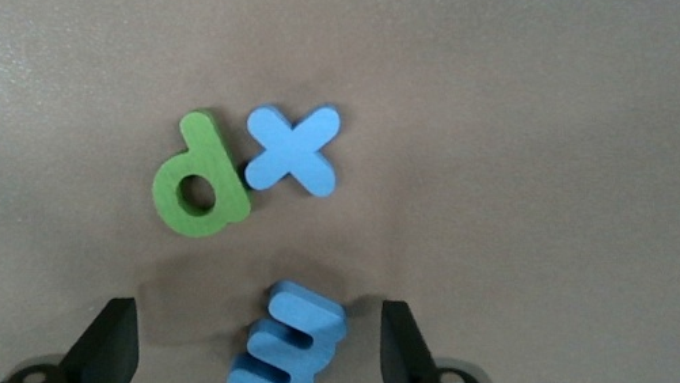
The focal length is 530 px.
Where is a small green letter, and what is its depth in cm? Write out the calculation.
Position in the image: (206, 158)
Edges: (153, 196), (232, 159)
Span in the image = √((232 − 153)² + (196 − 159)²) = 87 px
Actual span ≈ 2.4 cm
Distance = focal length × actual span / span in the image = 530 × 2.4 / 87 = 14.6 cm
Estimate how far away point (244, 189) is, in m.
0.14
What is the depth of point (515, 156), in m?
0.15
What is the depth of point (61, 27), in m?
0.14
